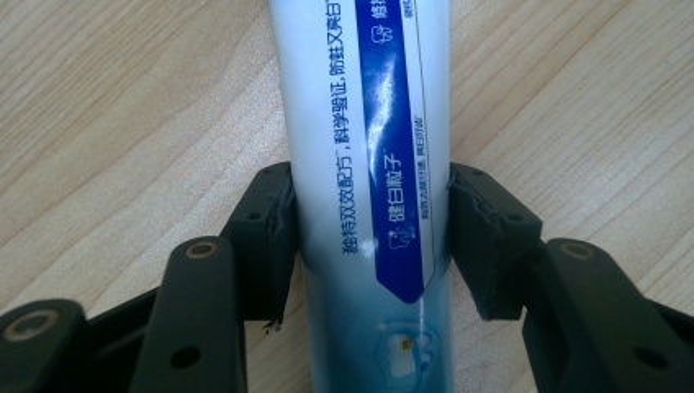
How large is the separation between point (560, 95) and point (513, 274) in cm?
6.9

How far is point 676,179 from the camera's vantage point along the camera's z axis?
113mm

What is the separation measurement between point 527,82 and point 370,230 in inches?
2.89

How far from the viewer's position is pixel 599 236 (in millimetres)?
113

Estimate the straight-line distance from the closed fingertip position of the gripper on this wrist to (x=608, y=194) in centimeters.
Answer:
7.3

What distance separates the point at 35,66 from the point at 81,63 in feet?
0.04

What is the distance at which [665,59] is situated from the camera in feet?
0.36

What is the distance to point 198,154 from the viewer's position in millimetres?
108

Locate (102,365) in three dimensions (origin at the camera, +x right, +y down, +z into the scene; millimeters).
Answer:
(-42, 29, 61)

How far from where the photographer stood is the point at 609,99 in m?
0.11

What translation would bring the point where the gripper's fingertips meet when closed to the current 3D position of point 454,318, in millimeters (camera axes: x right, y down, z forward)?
(24, 37, 2)

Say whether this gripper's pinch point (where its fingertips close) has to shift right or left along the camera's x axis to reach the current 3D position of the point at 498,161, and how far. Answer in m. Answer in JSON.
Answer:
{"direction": "right", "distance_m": 0.037}

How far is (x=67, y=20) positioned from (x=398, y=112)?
0.10 metres

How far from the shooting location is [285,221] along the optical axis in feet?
0.27

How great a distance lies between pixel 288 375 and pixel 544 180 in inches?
4.02

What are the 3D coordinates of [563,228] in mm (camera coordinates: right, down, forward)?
(69, 10, 113)

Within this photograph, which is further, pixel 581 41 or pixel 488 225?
pixel 581 41

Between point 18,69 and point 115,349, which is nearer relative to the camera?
point 115,349

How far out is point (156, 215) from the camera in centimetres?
10.9

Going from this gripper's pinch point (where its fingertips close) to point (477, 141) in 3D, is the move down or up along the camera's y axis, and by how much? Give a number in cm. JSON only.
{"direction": "up", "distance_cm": 1.9}

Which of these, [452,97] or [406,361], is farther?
[452,97]

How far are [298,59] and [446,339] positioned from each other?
0.07 meters

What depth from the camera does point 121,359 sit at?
63 mm

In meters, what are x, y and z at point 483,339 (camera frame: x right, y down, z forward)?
(0.044, 0.046, 0.114)

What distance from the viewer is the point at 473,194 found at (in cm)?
8.0
